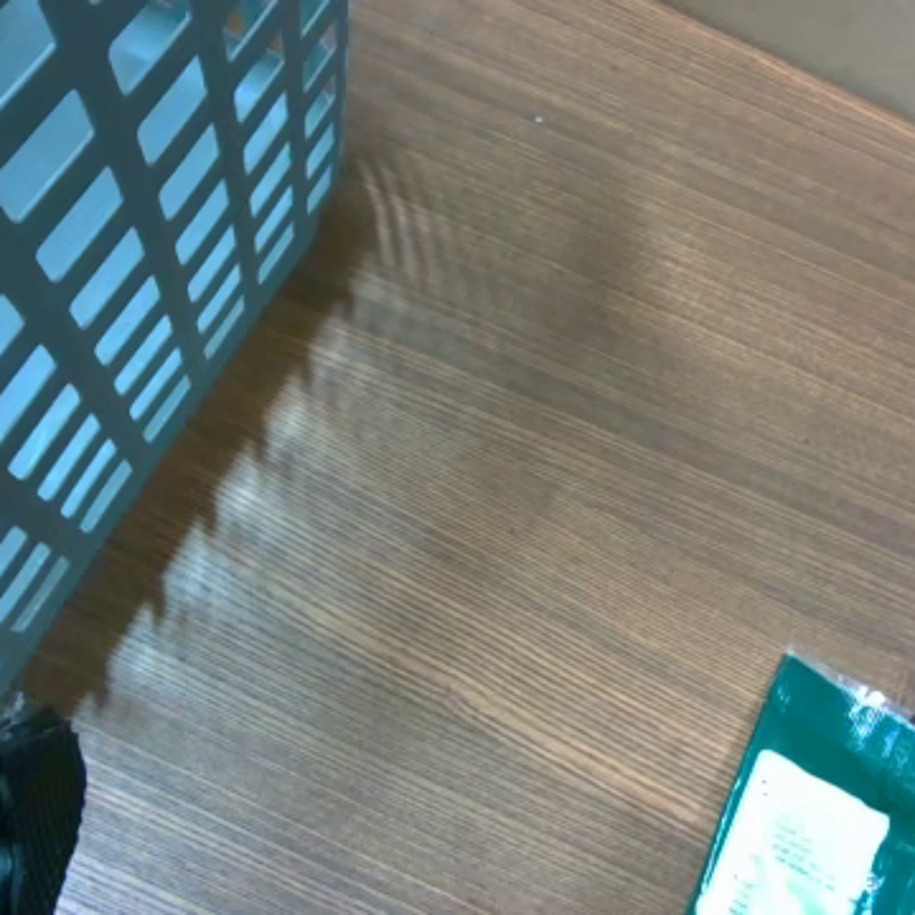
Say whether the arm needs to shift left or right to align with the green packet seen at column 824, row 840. right
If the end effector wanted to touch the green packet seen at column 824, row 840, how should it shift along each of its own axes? 11.5 centimetres right, 18.6 centimetres down, 13.9 centimetres forward
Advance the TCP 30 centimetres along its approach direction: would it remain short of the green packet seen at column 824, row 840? nope
